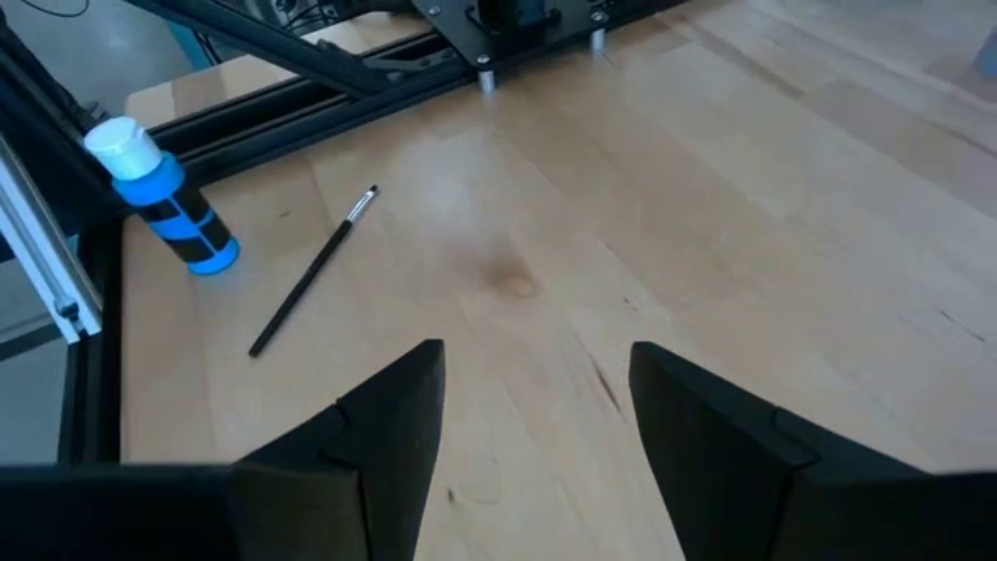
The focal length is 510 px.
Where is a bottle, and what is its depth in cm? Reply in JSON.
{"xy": [175, 209], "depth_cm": 28.4}
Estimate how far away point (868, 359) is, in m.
0.239
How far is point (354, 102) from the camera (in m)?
0.396
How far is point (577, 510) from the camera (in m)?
0.214
